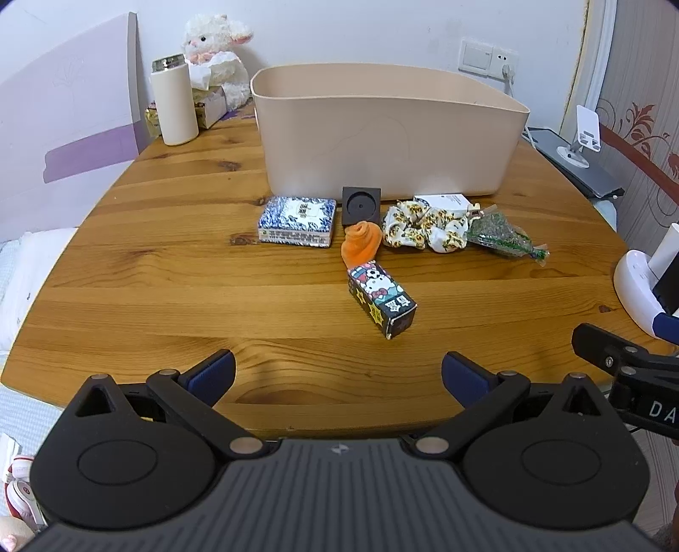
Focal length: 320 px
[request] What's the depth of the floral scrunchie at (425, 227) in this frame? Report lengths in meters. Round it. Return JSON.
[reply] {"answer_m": 0.26}
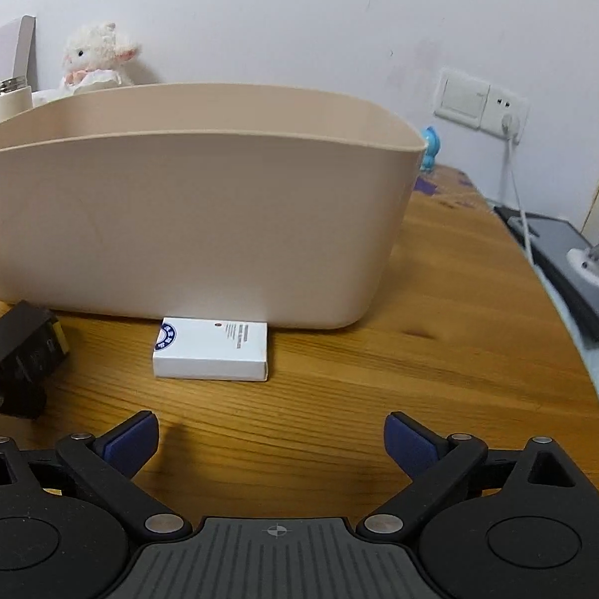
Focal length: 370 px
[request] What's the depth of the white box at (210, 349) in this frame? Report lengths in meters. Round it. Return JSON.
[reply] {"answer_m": 0.18}
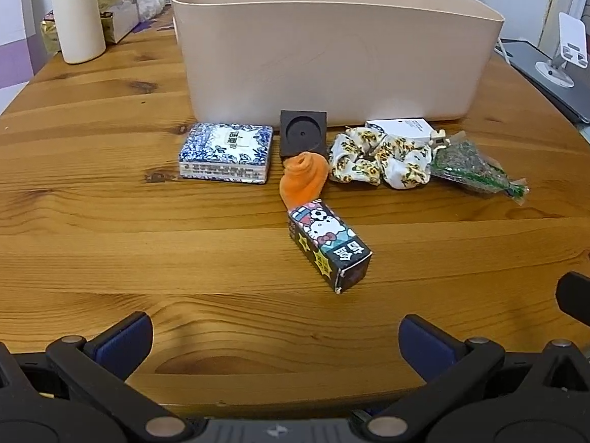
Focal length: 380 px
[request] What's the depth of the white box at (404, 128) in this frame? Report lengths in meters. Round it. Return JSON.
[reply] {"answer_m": 0.30}
